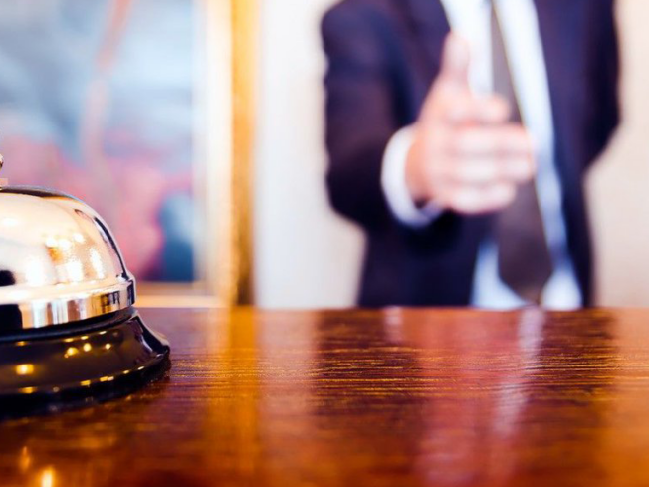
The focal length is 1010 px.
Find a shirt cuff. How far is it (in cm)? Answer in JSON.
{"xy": [401, 186], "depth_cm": 130.2}
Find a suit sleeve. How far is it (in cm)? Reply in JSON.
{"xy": [357, 114], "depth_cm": 130.6}
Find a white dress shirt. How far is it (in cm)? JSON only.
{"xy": [532, 93], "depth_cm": 130.4}
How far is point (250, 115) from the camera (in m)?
1.31
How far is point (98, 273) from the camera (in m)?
0.60
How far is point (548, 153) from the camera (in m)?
1.30
